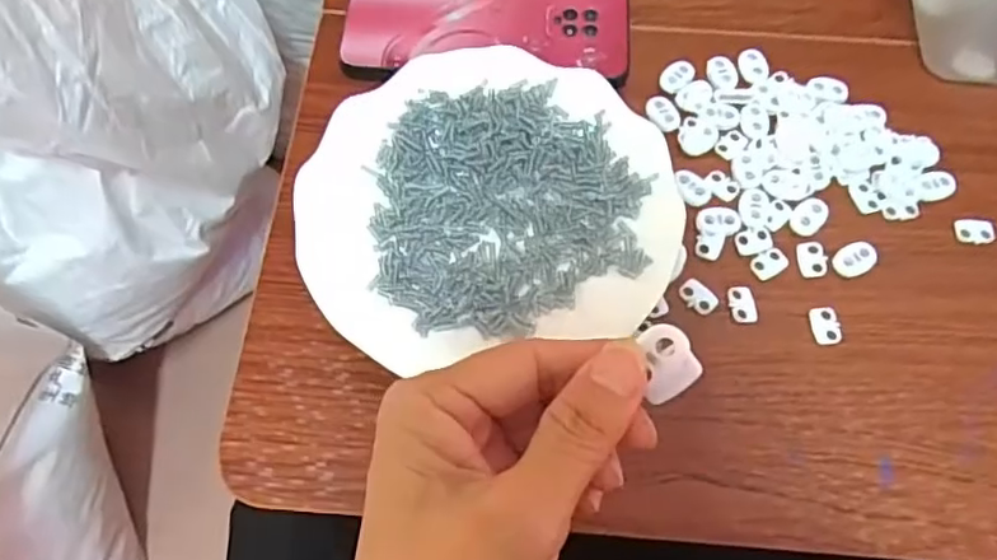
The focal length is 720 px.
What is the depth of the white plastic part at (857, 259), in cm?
36.2
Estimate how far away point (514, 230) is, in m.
0.35
